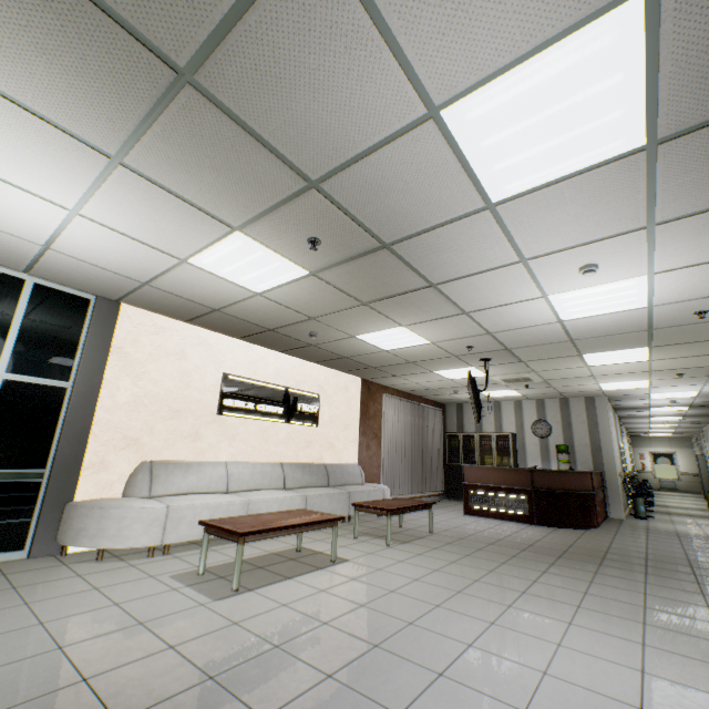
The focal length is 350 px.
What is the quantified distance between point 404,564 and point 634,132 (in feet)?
15.8

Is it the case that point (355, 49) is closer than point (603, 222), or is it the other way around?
point (355, 49)

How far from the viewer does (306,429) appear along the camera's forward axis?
7.71m

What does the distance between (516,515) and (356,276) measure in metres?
7.03

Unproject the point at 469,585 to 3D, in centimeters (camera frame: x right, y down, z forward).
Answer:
(126, 253, 388)

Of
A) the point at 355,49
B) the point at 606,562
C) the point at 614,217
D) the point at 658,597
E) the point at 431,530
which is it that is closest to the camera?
the point at 355,49

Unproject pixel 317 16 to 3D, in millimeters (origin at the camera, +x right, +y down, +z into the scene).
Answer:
(-174, -1586, 1661)

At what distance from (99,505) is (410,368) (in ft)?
19.9

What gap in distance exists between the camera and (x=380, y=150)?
93.4 inches

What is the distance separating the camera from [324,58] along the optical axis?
184 centimetres

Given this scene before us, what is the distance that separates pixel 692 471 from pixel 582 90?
94.5 ft

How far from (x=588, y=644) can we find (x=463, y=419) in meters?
10.2

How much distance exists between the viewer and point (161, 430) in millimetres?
5383

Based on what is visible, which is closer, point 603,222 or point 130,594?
point 603,222

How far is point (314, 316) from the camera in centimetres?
533

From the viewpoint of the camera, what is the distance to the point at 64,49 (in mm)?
1854

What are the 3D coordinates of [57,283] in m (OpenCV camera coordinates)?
(-3.90, -0.94, 4.64)

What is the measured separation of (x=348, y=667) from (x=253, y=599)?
133 centimetres

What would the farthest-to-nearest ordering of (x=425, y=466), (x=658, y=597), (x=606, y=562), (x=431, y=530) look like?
(x=425, y=466) → (x=431, y=530) → (x=606, y=562) → (x=658, y=597)

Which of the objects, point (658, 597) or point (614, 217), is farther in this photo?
point (658, 597)

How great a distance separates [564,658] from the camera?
8.25 ft

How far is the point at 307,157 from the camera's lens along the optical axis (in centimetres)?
246

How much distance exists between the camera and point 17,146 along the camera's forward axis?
2488mm
